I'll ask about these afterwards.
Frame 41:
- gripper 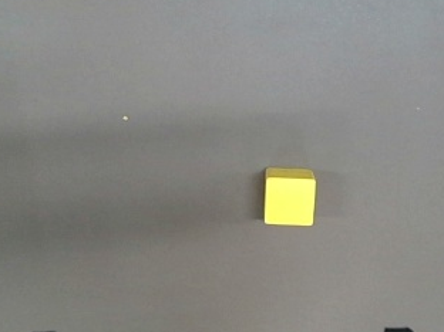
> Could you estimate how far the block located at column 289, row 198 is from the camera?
55 cm or so.
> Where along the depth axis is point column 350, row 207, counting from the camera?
59 cm, roughly.
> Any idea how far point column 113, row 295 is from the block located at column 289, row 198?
Around 24 cm, point to point.
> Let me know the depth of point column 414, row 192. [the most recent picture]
About 58 cm from the camera.
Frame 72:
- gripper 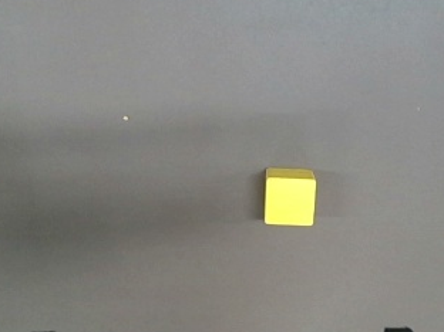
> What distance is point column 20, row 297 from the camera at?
That's 65 cm.
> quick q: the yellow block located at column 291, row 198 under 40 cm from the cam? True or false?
False
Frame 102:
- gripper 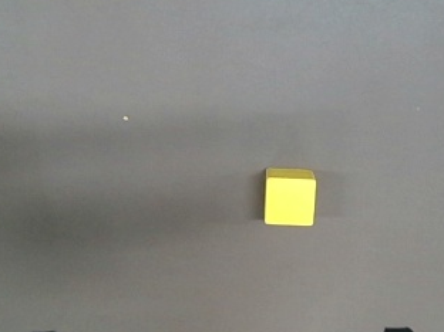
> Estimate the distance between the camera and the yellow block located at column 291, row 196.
Around 55 cm.
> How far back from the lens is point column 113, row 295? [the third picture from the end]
64 cm from the camera.
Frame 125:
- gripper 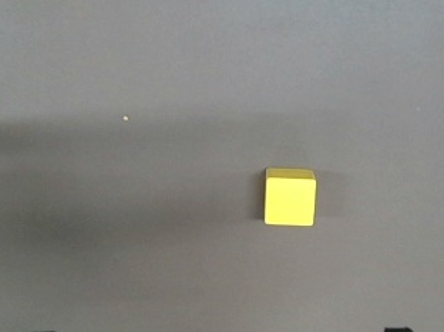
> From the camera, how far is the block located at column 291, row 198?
It's roughly 55 cm from the lens.
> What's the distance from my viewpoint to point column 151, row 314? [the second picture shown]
The camera is 64 cm from point column 151, row 314.
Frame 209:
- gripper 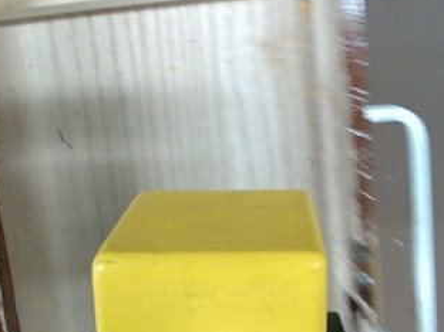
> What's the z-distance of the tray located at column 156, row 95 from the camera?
The camera is 27 cm from the tray located at column 156, row 95.
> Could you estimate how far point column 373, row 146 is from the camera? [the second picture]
About 58 cm from the camera.
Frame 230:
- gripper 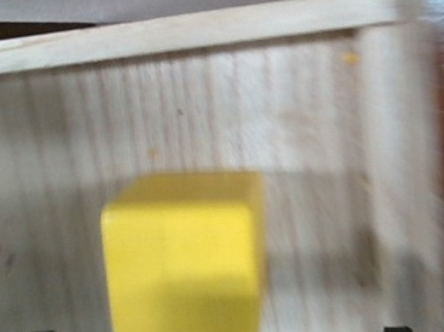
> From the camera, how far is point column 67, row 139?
Its depth is about 22 cm.
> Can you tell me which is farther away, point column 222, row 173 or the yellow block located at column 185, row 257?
I'd go with point column 222, row 173.
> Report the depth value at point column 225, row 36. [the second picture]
Point column 225, row 36 sits about 56 cm away.
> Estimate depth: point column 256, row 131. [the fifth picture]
Roughly 27 cm from the viewpoint.
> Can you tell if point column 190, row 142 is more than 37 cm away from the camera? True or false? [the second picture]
True
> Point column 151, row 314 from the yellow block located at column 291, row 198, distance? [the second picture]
Estimated: 22 cm.
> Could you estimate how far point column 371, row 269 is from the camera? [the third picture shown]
It's 61 cm away.
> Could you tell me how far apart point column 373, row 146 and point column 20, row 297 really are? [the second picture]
43 cm or so.
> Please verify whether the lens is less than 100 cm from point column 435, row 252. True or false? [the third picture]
True
